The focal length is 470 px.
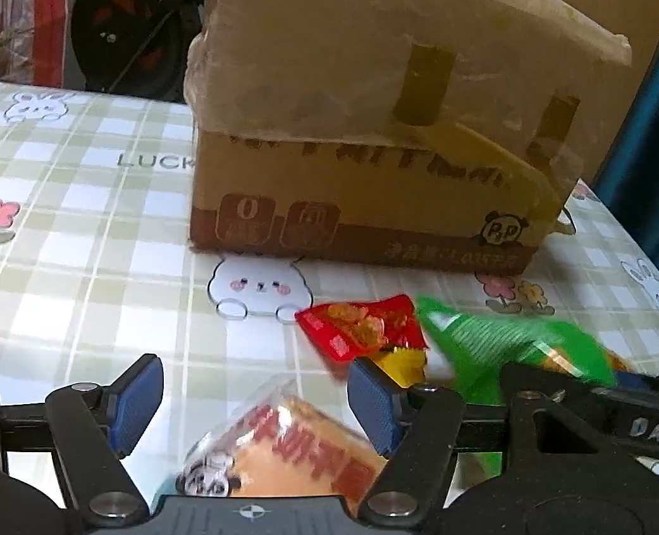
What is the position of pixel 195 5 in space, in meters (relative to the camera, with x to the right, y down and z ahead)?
(-0.333, -0.692, 1.072)

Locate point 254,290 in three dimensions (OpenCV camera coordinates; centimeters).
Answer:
(-5.1, 1.6, 31.8)

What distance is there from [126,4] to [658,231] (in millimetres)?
1359

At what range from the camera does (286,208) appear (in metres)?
0.310

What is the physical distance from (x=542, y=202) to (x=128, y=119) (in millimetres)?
397

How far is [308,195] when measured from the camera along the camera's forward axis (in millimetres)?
305

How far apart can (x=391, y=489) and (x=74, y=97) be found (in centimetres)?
52.6

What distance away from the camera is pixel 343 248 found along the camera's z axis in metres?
0.345

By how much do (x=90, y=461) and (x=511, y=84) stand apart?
0.977ft

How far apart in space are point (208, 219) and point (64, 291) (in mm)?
107

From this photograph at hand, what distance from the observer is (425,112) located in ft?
0.901

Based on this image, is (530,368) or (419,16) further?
(419,16)

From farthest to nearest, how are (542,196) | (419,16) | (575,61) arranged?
(542,196)
(575,61)
(419,16)

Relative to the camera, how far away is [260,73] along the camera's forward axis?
23.8 centimetres

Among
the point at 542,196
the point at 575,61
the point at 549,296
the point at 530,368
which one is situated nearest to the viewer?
the point at 530,368

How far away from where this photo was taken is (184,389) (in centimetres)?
24.8

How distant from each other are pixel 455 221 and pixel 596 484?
0.296 meters

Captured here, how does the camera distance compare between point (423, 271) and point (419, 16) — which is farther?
point (423, 271)

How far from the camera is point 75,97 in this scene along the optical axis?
443 mm

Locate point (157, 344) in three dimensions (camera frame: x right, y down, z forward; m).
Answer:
(-0.100, 0.046, 0.263)

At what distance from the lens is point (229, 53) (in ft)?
0.746

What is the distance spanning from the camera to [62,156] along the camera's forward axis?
365mm
